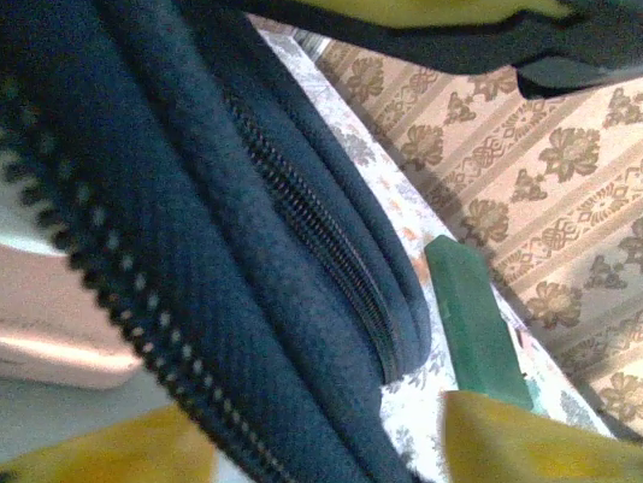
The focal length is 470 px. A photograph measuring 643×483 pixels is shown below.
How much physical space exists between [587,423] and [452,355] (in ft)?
0.68

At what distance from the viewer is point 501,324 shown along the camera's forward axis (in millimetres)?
486

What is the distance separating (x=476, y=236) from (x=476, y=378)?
287 mm

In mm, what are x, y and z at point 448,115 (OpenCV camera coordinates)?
(176, -175, 650)

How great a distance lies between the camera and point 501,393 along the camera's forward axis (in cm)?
41.4

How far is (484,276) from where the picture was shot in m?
0.53

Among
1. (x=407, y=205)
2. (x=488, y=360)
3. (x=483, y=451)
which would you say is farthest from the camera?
(x=407, y=205)

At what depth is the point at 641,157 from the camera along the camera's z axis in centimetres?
52.4

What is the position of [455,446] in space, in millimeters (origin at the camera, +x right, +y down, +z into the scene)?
(24, 36, 83)

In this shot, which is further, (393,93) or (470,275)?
(393,93)

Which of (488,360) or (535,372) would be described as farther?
(535,372)

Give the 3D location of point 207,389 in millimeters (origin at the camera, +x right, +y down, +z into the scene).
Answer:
(-13, 17, 55)

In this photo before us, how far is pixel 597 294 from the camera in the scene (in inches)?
22.69

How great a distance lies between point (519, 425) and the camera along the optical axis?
7.4 cm

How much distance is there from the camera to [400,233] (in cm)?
53.0

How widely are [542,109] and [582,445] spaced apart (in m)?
0.59

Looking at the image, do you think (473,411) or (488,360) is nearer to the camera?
(473,411)

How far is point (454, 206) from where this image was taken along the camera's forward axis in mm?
669

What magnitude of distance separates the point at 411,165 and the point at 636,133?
0.28 m

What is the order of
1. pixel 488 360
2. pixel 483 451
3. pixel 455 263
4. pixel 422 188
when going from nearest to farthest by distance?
pixel 483 451 → pixel 488 360 → pixel 455 263 → pixel 422 188

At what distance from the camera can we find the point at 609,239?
1.828ft

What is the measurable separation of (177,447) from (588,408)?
595mm

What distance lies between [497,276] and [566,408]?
7.72 inches
